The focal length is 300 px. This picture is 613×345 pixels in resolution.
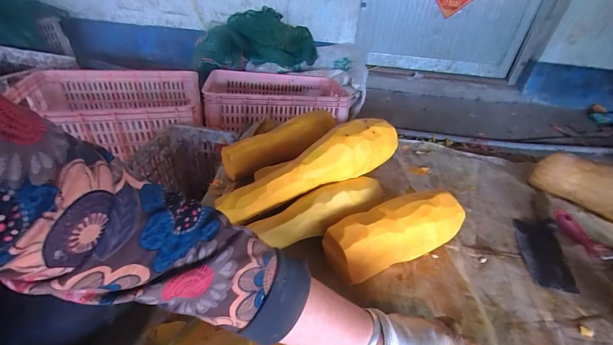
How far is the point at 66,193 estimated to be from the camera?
6.84 inches

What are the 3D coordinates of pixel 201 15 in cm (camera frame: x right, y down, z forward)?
(-55.9, -83.2, 158.9)

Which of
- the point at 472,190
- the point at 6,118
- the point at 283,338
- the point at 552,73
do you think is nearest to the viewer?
the point at 6,118

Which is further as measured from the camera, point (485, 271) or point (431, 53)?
point (431, 53)

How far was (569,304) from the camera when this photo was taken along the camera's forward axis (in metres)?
0.482

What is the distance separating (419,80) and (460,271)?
1493mm

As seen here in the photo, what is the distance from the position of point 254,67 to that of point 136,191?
4.259ft

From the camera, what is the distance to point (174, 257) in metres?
0.224

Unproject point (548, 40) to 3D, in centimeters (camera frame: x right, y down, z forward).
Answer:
(124.0, -67.6, 153.7)

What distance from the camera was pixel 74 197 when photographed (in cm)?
17.9

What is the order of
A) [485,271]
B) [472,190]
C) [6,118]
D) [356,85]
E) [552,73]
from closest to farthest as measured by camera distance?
[6,118] < [485,271] < [472,190] < [356,85] < [552,73]

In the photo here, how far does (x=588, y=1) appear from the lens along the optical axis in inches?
55.31

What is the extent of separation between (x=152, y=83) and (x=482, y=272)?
3.880 ft

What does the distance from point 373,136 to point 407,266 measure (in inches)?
9.31

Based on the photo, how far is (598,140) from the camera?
1457 millimetres

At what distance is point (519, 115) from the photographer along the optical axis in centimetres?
161.2

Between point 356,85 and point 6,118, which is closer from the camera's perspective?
point 6,118

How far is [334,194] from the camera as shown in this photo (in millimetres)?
518

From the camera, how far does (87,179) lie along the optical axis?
188mm

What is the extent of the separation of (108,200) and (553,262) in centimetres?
68.8

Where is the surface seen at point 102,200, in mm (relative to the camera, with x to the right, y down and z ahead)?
(-130, 18, 190)

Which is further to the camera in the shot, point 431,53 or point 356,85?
point 431,53

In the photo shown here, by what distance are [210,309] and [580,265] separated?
0.650m
